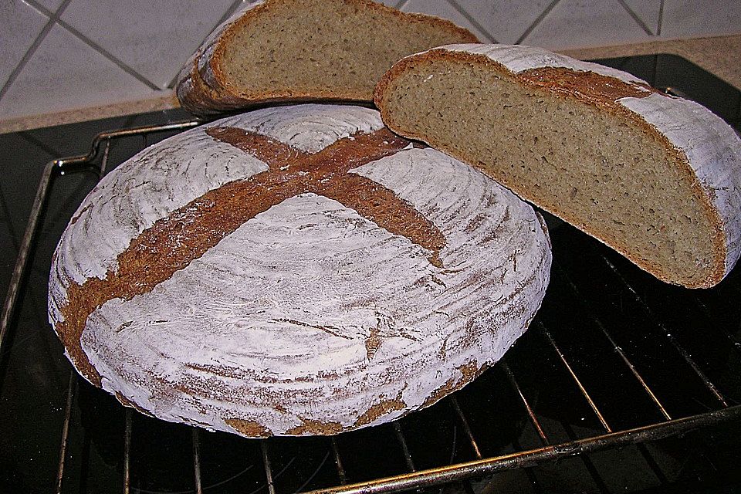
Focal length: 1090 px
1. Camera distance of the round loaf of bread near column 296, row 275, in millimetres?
553
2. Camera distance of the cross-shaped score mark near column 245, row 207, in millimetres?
593
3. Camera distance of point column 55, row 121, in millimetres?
847
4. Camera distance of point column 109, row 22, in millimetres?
828
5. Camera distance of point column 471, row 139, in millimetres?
664
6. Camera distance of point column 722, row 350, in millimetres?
613
